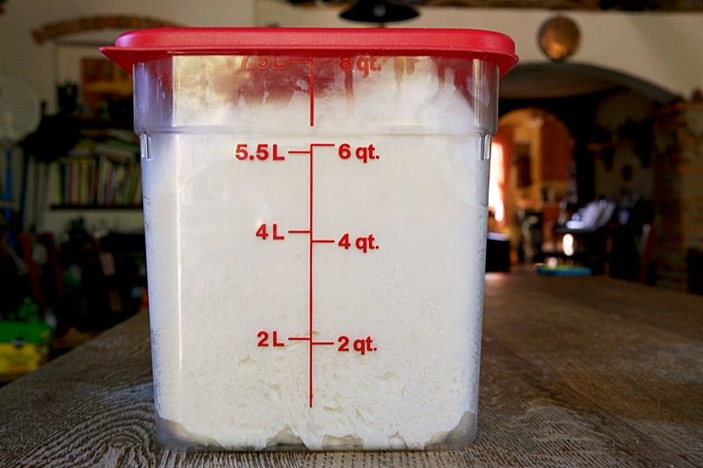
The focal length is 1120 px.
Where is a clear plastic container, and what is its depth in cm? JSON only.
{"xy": [314, 232], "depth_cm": 62.4}
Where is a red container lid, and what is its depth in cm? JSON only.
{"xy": [311, 45], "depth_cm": 61.8}
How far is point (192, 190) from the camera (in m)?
0.622
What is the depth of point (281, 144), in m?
0.622
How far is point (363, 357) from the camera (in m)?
0.625
